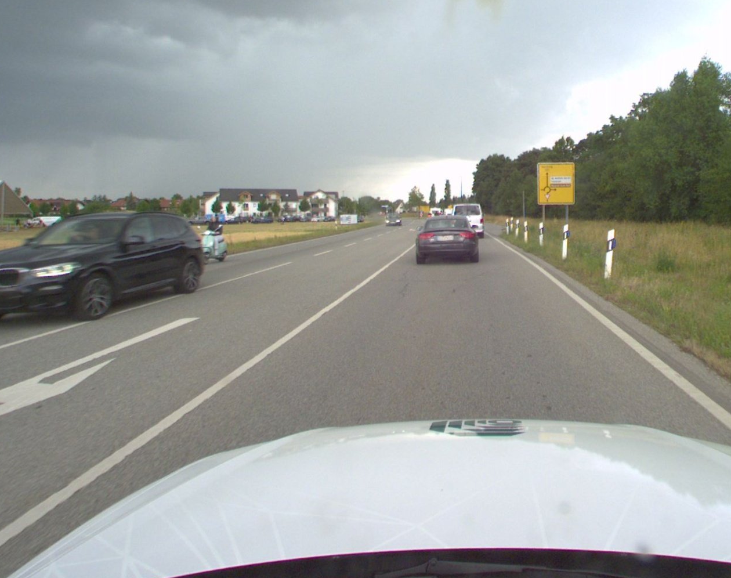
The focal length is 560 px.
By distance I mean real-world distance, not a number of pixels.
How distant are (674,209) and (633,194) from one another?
7.48 m

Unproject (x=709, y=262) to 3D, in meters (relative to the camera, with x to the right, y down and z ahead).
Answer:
(7.95, -0.53, 11.88)

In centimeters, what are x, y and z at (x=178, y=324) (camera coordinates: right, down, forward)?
(-259, 44, 891)

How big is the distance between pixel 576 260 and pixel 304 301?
27.3ft

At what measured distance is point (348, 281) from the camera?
13.0 m

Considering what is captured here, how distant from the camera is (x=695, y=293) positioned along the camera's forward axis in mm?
8909

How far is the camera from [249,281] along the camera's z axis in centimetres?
1413

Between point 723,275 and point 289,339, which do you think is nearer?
point 289,339

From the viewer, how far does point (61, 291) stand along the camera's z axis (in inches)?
404

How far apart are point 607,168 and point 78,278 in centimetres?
4373

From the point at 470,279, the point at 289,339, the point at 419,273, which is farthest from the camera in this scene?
the point at 419,273

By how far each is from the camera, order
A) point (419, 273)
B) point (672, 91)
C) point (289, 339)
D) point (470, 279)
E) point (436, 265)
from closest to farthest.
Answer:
point (289, 339)
point (470, 279)
point (419, 273)
point (436, 265)
point (672, 91)

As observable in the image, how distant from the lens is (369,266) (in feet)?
53.8

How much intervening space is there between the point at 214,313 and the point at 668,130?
104 ft

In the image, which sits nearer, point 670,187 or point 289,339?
point 289,339

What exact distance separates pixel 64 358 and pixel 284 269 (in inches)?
391

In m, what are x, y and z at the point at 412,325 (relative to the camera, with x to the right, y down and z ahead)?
(0.67, 0.46, 7.63)

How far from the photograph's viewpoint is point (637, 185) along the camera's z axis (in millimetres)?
31713

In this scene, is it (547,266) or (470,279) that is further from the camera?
(547,266)

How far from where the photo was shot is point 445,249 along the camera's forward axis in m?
15.3

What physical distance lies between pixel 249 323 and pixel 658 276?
27.0 ft

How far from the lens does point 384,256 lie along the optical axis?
793 inches

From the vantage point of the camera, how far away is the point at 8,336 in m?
8.69
